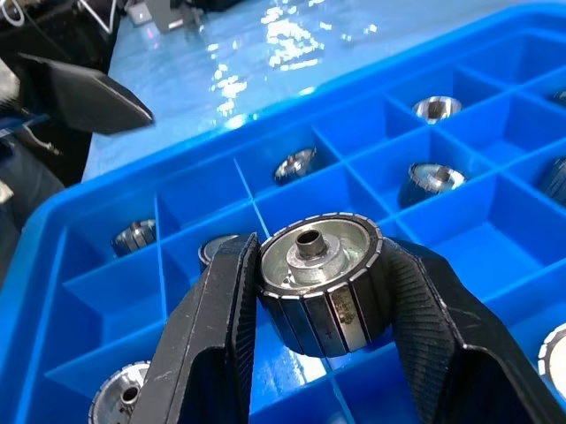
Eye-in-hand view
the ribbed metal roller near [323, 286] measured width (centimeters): 2.9
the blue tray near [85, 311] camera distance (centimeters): 18.1
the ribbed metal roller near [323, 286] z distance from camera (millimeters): 76
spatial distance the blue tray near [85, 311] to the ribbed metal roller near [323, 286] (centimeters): 15.6
